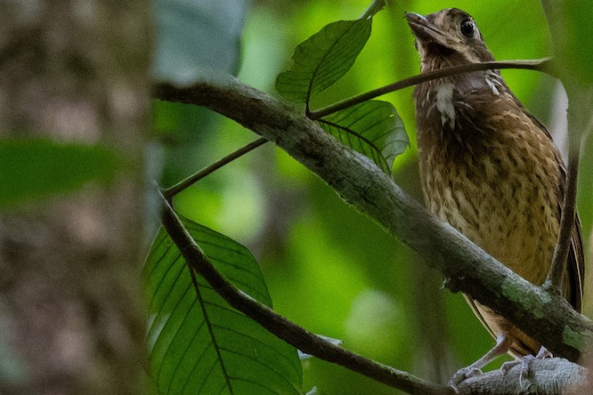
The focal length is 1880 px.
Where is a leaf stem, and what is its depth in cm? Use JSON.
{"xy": [363, 99], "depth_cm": 102.8}
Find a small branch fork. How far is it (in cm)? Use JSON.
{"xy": [450, 258], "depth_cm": 101.1}
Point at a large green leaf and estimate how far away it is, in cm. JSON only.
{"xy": [215, 349], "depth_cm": 98.4}
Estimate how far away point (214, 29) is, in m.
0.62
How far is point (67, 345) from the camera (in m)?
0.58
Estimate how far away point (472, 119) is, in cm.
153.3
